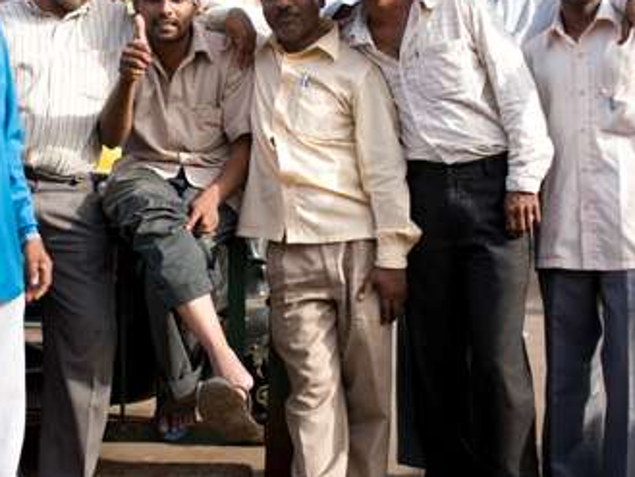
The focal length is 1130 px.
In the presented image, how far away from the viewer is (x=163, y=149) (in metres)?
4.10

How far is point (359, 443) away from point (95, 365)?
3.24 ft

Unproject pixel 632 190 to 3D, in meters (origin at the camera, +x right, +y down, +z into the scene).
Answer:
(1.10, -0.17, 3.99)

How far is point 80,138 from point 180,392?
3.25 feet

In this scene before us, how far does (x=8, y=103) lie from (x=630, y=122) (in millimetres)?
2125

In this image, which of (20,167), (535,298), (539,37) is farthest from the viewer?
(535,298)

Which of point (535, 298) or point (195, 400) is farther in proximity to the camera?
point (535, 298)

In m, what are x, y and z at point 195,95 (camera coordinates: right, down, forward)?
(-0.44, -0.52, 4.10)

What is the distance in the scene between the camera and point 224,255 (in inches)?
175

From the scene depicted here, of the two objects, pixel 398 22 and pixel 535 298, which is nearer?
pixel 398 22

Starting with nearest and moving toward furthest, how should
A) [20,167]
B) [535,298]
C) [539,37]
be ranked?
[20,167], [539,37], [535,298]

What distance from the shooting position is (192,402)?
409 cm

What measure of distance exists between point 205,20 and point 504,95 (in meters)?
1.17

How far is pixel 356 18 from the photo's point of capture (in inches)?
162

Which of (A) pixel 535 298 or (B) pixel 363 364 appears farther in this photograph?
(A) pixel 535 298

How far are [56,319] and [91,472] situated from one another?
0.57m

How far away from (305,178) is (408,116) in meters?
0.44

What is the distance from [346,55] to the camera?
400cm

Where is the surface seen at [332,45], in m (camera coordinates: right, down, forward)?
(0.05, -0.68, 3.97)

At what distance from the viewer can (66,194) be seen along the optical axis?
13.0ft

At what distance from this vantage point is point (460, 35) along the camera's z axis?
3.96 m

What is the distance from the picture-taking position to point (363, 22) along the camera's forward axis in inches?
162

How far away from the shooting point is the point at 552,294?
4.18 m
